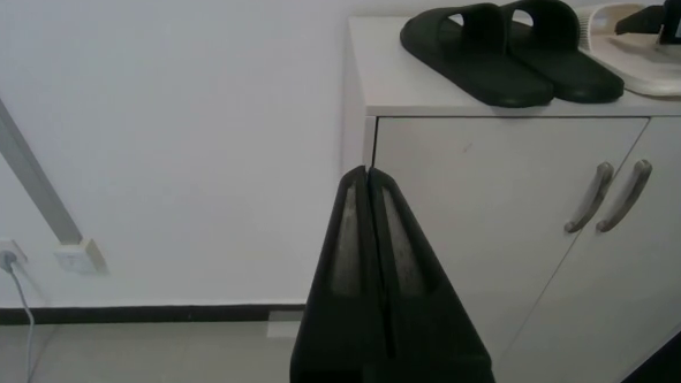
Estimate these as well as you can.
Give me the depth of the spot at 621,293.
I'd say 50.2cm.
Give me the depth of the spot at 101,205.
I'd say 69.4cm.
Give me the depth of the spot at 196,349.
I'd say 88.1cm.
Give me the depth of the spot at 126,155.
I'd say 63.4cm.
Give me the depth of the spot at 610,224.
I'd say 40.2cm.
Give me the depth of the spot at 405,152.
I'd say 32.5cm.
